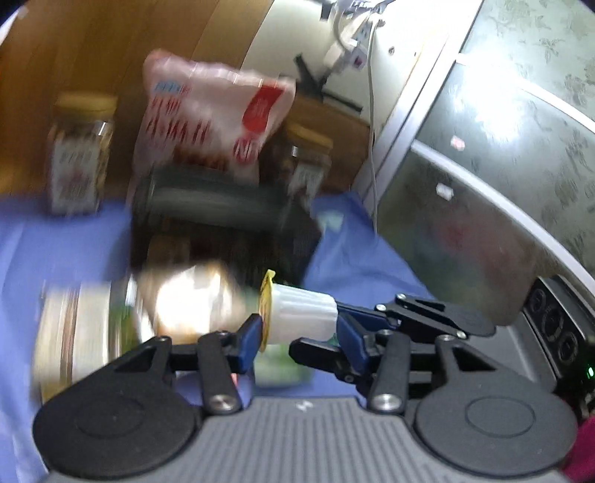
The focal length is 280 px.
Operator: Say the depth of the pink bag seen at (x=208, y=122). Reply in plain English.
Robot: 0.33 m from the camera.
Operator: Which is closer to where the photo was taken from, the white jelly cup seen at (x=301, y=316) or the point at (x=404, y=53)? Reply in plain English.
Robot: I'd say the white jelly cup seen at (x=301, y=316).
Operator: Please identify which of the point at (x=205, y=462) and the black box seen at (x=223, y=219) is nearest the camera. Reply in plain English.
Robot: The point at (x=205, y=462) is closest.
Operator: From this vantage point, how far off is the point at (x=484, y=242)? Reply in plain English.
Robot: Estimated at 0.49 m.
Operator: Can you tell me whether the point at (x=279, y=379) or the point at (x=129, y=174) is closer to the camera? Reply in plain English.
Robot: It looks like the point at (x=279, y=379) is nearer.
Operator: distance camera the point at (x=307, y=94)
Reply in plain English.
Robot: Looks like 0.46 m.
